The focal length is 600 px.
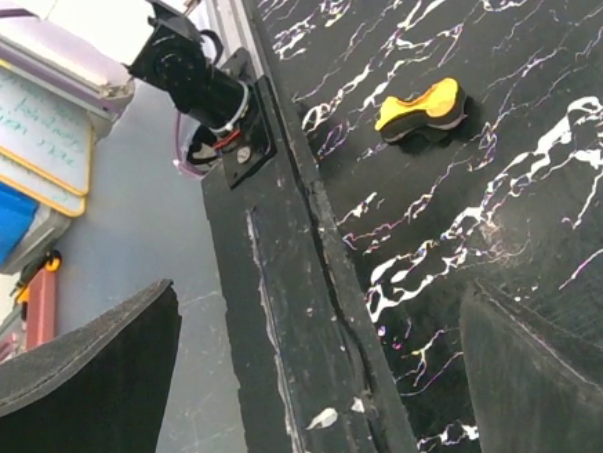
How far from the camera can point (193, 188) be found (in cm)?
71.0

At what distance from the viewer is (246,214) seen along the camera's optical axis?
61.3 cm

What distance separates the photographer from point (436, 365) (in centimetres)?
39.5

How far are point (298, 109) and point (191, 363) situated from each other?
0.276 m

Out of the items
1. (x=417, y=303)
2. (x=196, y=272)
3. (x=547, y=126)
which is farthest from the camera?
(x=196, y=272)

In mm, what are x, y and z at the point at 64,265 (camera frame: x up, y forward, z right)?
(-58, 905, -352)

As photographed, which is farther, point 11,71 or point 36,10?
point 11,71

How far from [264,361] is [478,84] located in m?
0.286

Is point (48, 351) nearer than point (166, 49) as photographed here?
Yes

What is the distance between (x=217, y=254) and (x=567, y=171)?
364mm

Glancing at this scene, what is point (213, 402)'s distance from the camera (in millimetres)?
544

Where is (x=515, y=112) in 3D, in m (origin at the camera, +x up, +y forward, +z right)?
(0.082, 0.420, 0.153)

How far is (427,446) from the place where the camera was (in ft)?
1.246

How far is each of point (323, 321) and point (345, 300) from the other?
26mm

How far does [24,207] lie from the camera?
2.970ft

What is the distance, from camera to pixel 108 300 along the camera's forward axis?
2.507 ft

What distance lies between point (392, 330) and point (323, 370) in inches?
2.79

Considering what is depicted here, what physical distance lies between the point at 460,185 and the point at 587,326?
13.9 centimetres

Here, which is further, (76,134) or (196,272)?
(76,134)

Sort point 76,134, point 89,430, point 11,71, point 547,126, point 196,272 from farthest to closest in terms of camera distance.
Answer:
1. point 76,134
2. point 11,71
3. point 196,272
4. point 547,126
5. point 89,430

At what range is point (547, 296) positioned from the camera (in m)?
0.357

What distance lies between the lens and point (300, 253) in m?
0.535

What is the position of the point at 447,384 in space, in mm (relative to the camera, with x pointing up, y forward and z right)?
(-102, 384, 95)
